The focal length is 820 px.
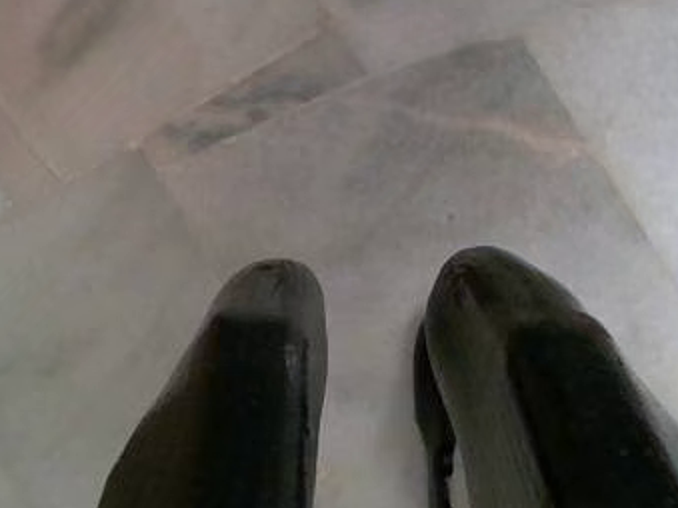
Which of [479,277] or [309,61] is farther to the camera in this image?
[309,61]

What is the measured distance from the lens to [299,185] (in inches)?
27.08

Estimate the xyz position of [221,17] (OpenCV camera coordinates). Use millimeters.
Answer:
(-103, -207, 703)

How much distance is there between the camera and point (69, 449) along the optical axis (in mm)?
695

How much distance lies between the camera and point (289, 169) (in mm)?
689

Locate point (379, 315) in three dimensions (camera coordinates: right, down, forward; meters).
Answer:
(0.032, 0.050, 0.676)

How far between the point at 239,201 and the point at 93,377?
0.642 feet

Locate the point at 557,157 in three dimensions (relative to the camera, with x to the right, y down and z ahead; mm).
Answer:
(180, -80, 675)

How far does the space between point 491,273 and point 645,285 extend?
62.1 centimetres

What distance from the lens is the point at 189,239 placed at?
27.29 inches

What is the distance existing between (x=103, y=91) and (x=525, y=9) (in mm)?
370

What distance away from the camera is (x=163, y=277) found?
69.4 centimetres

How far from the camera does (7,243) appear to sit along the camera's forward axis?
0.71 metres

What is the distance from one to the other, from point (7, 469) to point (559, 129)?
550 millimetres

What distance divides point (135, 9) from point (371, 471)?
446 mm

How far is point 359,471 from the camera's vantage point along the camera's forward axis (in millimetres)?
668

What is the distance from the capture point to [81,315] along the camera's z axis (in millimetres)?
698

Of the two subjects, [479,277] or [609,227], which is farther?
[609,227]

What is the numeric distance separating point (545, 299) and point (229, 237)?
0.62m

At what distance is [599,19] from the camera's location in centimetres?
68.1

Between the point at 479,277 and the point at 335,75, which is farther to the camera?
the point at 335,75
